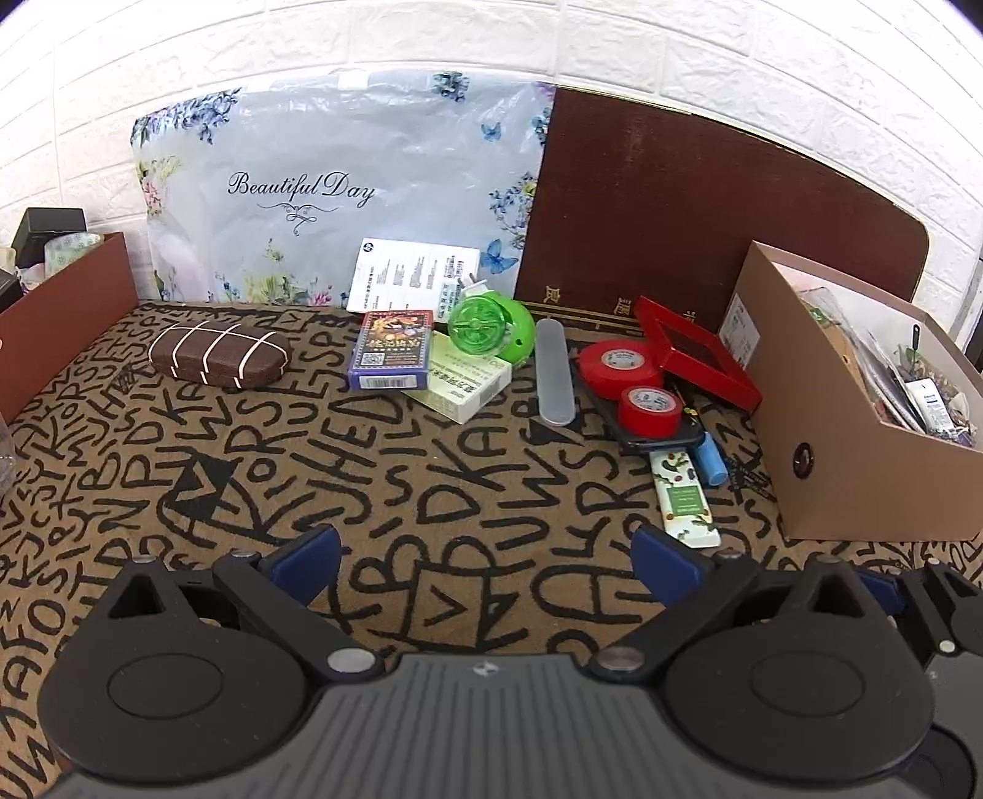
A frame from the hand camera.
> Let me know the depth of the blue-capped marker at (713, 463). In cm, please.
Estimated at 30.1 centimeters.
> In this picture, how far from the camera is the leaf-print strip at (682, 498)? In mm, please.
It's 282 millimeters away.
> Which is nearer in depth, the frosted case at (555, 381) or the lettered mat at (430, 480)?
The closer one is the lettered mat.
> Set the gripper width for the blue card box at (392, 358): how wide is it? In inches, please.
2.3 inches or so.
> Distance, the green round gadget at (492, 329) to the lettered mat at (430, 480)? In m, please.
Approximately 0.125 meters.
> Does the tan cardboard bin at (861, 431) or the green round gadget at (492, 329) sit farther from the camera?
The green round gadget, by depth.
